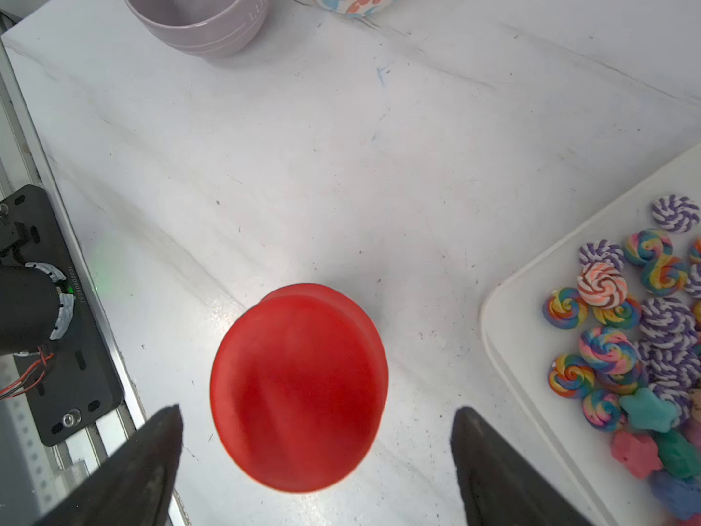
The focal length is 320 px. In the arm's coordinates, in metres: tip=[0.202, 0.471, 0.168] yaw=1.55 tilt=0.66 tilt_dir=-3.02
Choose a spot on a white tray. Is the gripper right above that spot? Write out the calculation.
White tray: at (519, 350)
Where the gripper would land: (323, 404)
Gap right in the picture ~ 0.125 m
Gap up in the picture ~ 0.007 m
Picture right, in the arm's axes = (cos(yaw), sin(yaw)) = (cos(1.55), sin(1.55)) = (0.021, 1.000)
Picture up, in the arm's axes = (-sin(yaw), cos(yaw)) = (-1.000, 0.021)
Move = gap right * picture right + gap up * picture up = 0.125 * (0.021, 1.000) + 0.007 * (-1.000, 0.021) = (-0.004, 0.125) m
New position = tip + move = (0.202, 0.471) + (-0.004, 0.125) = (0.198, 0.596) m
Length of the move = sqrt((-0.004)**2 + 0.125**2) = 0.125 m
Lined up (within 0.02 m)? 0.125 >= 0.02, so no
